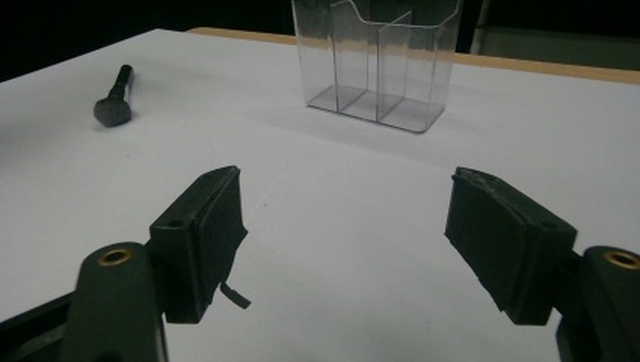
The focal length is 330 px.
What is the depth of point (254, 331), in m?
0.157
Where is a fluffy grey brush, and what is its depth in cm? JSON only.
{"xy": [112, 109], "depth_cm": 33.2}
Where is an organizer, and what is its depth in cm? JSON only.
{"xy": [376, 44], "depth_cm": 24.7}
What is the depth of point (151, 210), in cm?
23.1
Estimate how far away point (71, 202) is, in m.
0.246
